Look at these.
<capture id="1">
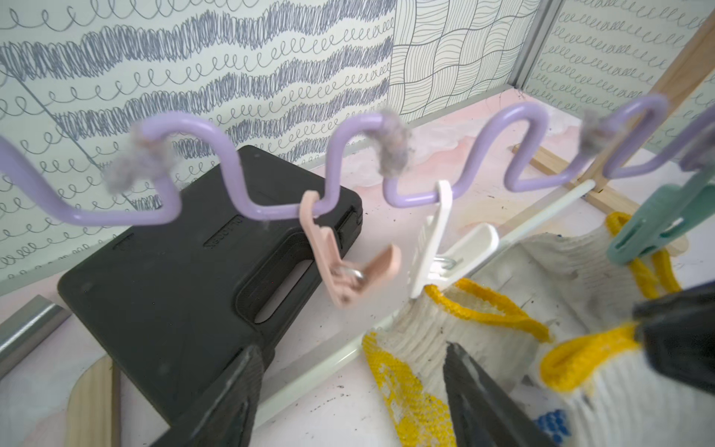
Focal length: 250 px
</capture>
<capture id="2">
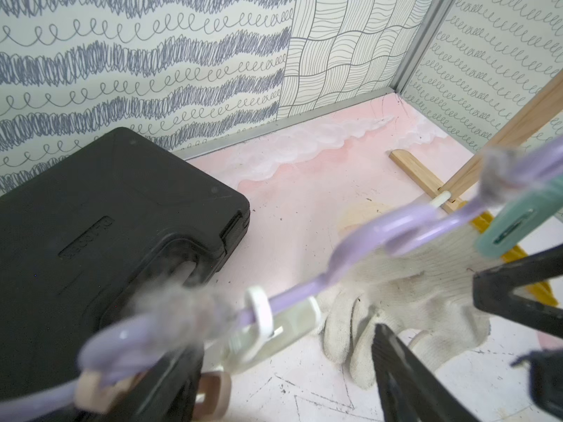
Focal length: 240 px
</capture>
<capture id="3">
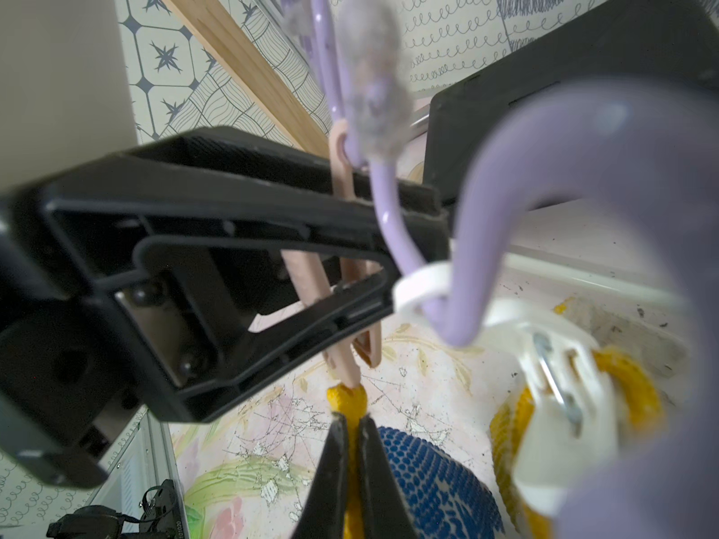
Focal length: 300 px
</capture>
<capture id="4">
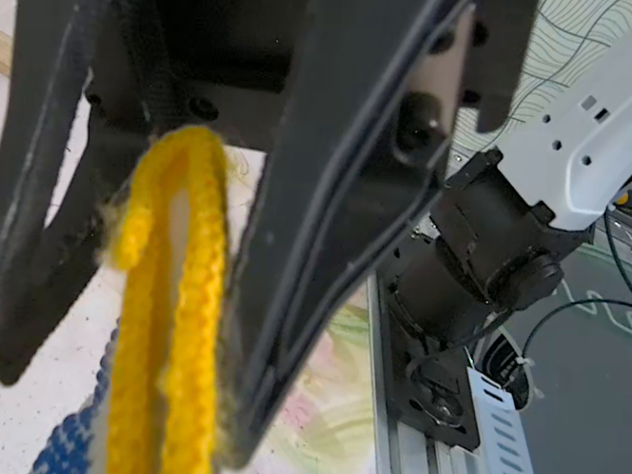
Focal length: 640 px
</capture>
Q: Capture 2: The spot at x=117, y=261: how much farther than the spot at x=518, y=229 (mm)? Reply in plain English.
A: 70 mm more distance.
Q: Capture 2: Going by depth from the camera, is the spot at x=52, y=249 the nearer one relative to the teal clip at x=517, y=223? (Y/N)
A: N.
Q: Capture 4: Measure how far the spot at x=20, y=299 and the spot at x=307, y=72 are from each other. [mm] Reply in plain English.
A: About 56 mm apart.
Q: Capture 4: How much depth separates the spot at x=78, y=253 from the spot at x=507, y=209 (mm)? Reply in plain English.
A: That's about 357 mm.
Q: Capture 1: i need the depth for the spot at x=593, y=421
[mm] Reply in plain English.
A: It's roughly 78 mm from the lens.
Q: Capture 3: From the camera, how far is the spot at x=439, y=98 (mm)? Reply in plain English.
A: I'd say 385 mm.
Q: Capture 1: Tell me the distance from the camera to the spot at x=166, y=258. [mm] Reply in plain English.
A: The camera is 227 mm from the spot at x=166, y=258.
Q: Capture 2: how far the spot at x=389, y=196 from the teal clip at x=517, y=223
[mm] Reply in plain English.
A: It's about 260 mm.
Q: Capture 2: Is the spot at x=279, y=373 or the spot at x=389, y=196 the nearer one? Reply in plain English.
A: The spot at x=279, y=373 is nearer the lens.
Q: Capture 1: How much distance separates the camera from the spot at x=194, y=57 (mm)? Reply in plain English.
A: The depth is 270 mm.
